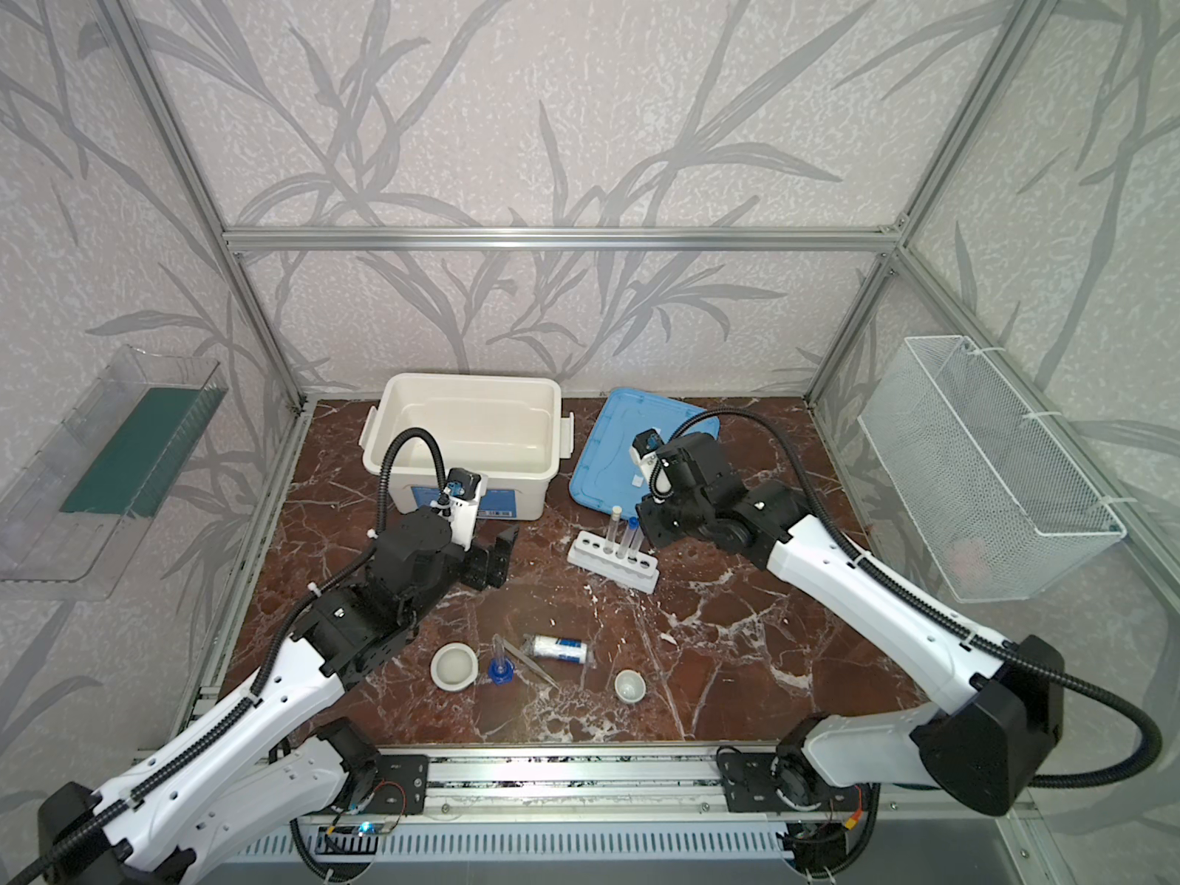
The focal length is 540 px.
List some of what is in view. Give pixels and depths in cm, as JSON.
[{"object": "blue base small flask", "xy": [501, 671], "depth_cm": 85.9}, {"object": "white wire mesh basket", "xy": [993, 500], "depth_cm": 65.5}, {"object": "aluminium front rail", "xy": [506, 785], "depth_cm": 76.8}, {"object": "large white ceramic dish", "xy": [454, 666], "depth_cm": 85.2}, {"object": "small white ceramic crucible", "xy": [630, 685], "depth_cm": 83.8}]
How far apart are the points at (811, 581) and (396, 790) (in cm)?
61.4
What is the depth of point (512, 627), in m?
0.908
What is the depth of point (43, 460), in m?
0.635
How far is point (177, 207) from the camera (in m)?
0.878
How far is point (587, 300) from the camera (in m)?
1.102
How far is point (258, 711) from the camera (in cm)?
45.7
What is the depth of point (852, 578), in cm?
48.1
